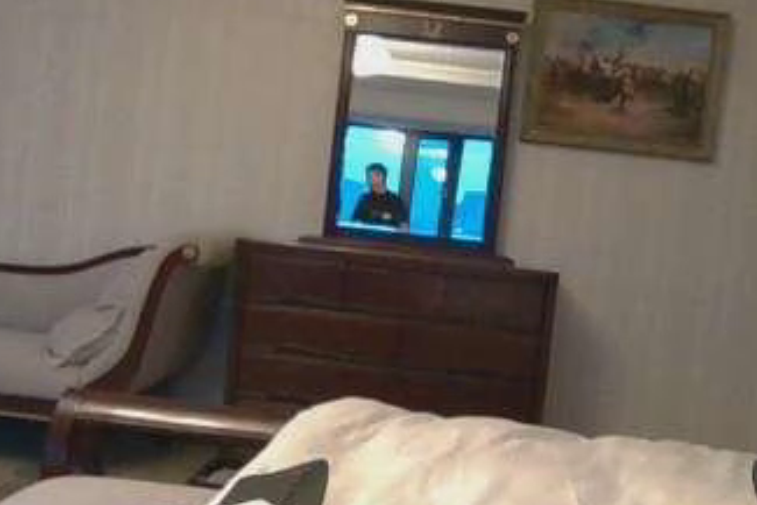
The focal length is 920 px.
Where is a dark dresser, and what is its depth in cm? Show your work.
Position in the image: (420, 331)
Edges: (235, 319), (549, 339)
Span in pixels = √((549 − 235)² + (339 − 319)²) = 315 px
Physical span ≈ 112.0 cm
Distance = focal length × physical span / span in pixels = 920 × 112.0 / 315 = 327.1 cm
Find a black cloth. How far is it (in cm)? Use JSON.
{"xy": [383, 208], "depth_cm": 374.0}
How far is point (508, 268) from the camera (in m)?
3.275
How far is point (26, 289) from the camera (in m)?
3.633
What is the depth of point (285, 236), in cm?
375.9
